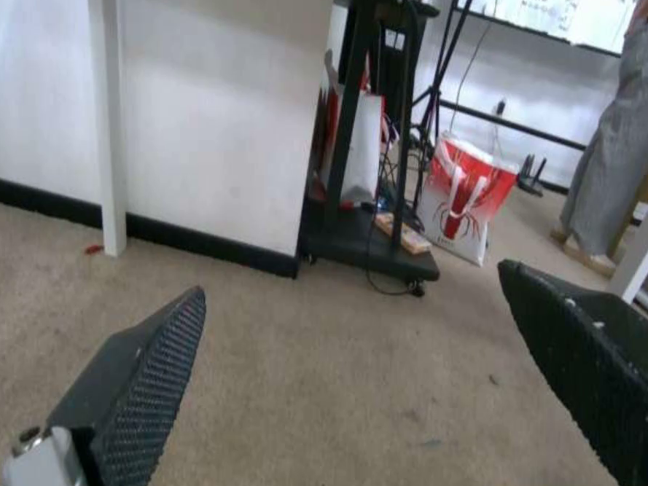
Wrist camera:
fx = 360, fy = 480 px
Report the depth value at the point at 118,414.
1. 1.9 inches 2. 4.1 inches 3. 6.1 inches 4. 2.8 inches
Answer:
4
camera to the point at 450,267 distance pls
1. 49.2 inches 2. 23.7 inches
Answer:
1
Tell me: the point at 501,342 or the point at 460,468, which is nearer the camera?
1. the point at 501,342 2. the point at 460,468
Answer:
2
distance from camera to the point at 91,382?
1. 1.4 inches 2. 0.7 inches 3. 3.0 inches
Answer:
3
